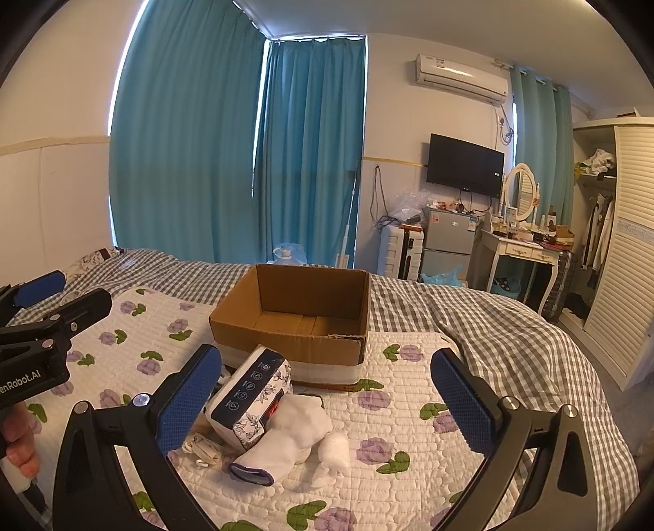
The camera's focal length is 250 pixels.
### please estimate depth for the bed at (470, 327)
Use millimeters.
470 mm

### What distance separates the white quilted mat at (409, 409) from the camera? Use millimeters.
315 mm

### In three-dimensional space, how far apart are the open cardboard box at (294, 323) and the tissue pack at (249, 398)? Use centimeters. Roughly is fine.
26 cm

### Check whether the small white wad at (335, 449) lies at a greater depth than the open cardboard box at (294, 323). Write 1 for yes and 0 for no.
0

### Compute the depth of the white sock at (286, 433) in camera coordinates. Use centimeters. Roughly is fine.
23 cm

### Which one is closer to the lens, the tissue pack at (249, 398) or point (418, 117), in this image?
the tissue pack at (249, 398)

